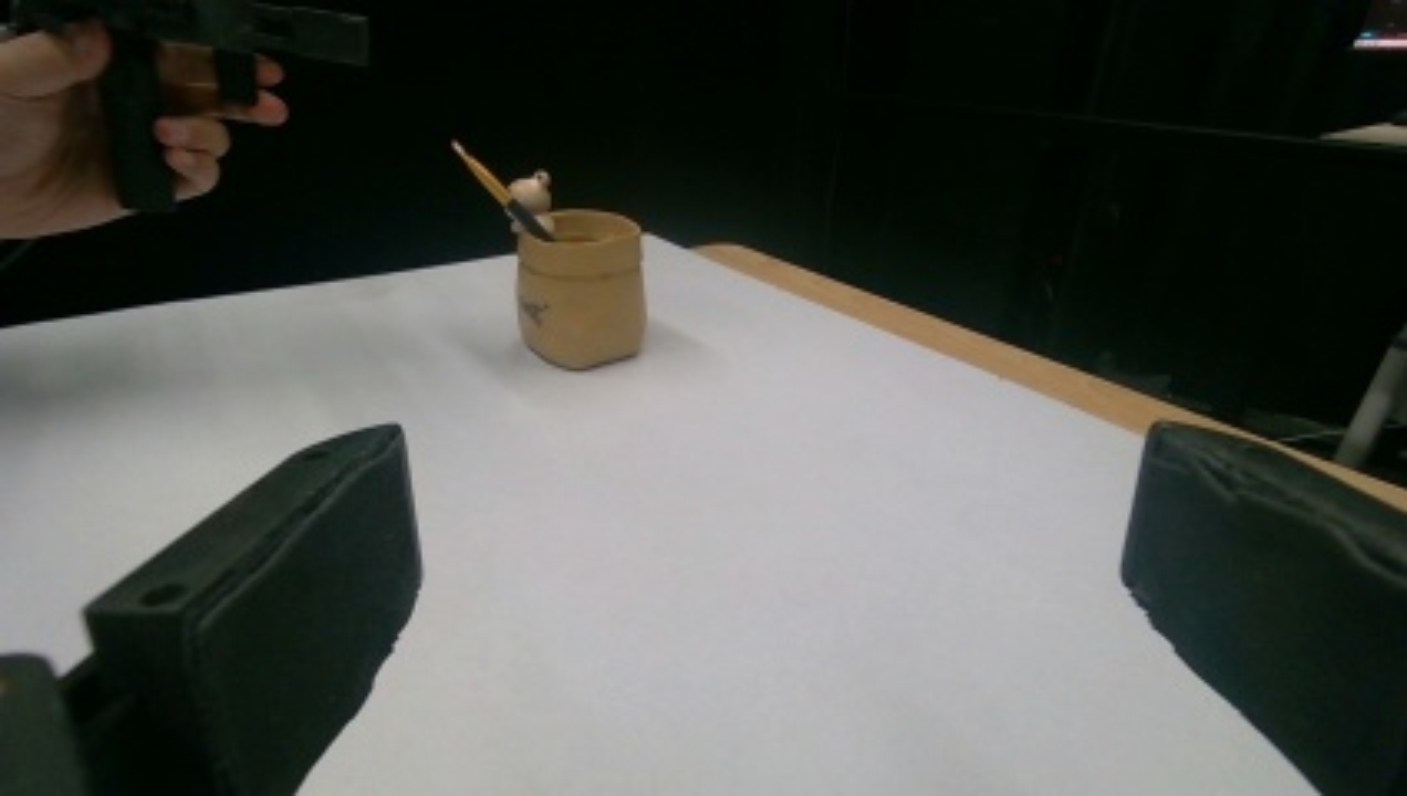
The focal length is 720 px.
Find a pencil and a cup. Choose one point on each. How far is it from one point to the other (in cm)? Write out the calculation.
Pencil: pixel (535, 223), depth: about 41.7 cm
Cup: pixel (579, 270), depth: about 39.9 cm
Gap across the image: about 4.1 cm
Depth gap = 41.7 - 39.9 = 1.8 cm
Total distance = sqrt(gap across the image^2 + depth gap^2) = sqrt(4.1^2 + 1.8^2) = 4.5 cm
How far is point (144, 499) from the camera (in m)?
0.301
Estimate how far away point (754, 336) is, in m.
0.486
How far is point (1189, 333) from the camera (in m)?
1.851
